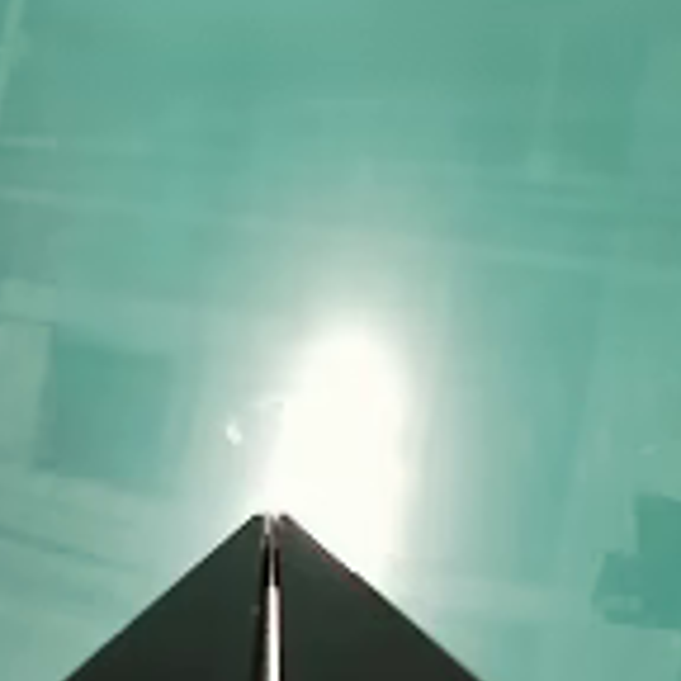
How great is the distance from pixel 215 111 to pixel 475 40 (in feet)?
0.342

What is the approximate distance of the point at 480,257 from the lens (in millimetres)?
400

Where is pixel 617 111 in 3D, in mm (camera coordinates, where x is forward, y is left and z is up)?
(391, -94, 79)

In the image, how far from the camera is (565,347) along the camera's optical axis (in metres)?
0.388

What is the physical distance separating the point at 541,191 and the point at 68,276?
19.3 centimetres

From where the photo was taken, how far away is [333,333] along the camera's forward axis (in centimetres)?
41.3

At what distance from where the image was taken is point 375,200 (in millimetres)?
414

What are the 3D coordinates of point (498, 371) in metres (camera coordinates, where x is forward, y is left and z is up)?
(0.394, -0.056, -0.011)

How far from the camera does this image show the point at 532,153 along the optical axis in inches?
15.70

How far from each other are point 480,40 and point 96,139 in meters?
0.160

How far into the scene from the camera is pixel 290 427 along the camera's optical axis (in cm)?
41.3

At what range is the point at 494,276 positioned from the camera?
1.307ft

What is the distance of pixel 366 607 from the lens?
133mm

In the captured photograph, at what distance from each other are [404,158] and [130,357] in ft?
0.439

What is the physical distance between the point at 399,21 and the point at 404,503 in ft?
0.592

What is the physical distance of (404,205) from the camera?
0.410 metres

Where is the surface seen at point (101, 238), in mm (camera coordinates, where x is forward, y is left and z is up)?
(445, 99, 43)

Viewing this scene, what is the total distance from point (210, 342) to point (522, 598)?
0.151 m
